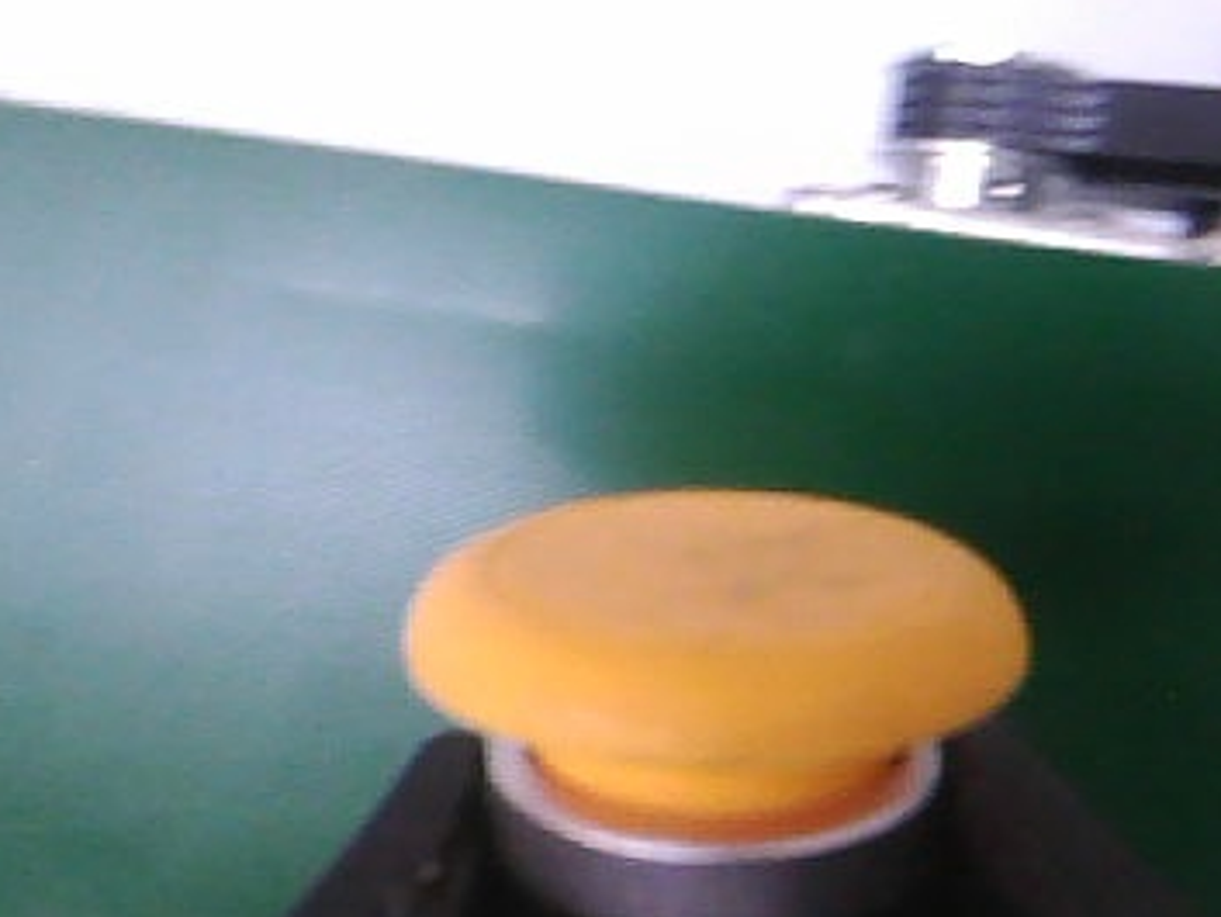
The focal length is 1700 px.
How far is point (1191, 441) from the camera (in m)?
0.199
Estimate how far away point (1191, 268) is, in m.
0.199
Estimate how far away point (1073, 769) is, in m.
0.103
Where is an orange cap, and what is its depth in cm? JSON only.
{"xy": [714, 659], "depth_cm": 9.2}
